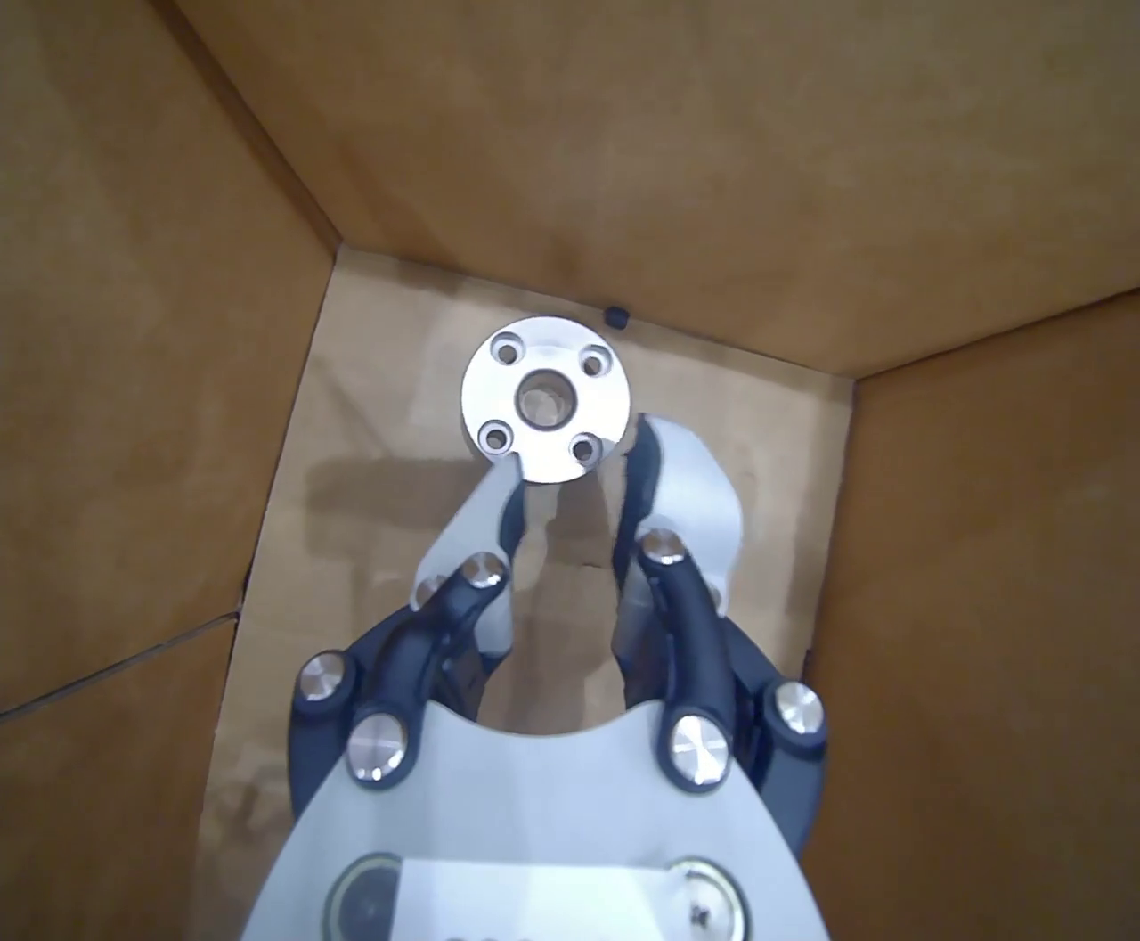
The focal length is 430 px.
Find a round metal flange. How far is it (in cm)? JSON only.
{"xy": [544, 393], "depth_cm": 15.7}
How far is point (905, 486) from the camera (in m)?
0.156
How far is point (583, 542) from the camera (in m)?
0.162
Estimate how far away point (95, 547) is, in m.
0.089
